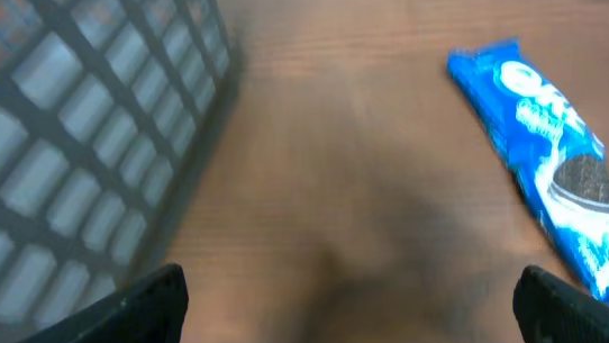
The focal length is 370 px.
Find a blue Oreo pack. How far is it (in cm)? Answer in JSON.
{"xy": [551, 150], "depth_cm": 21.7}
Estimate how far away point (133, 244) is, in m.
0.201
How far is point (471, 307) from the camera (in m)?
0.203
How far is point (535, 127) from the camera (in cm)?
22.7
